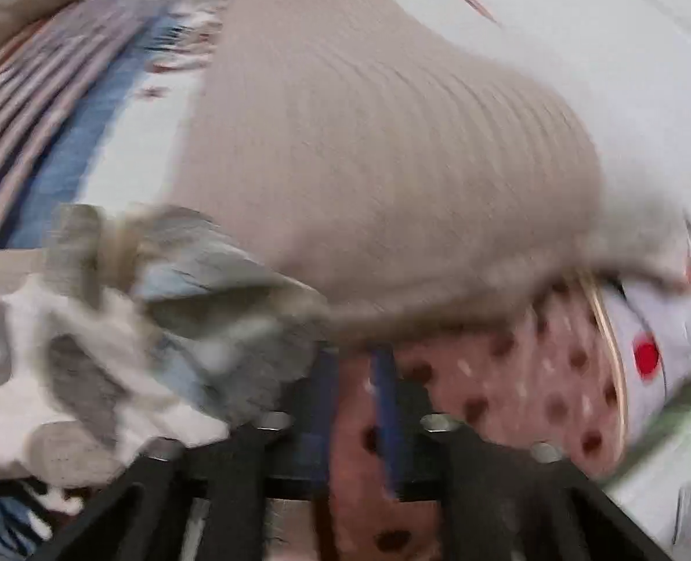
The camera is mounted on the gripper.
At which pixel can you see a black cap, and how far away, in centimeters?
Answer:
Not visible.
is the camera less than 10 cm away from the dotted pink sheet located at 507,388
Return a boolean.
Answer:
False
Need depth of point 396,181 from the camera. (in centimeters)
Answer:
Roughly 17.3 cm.
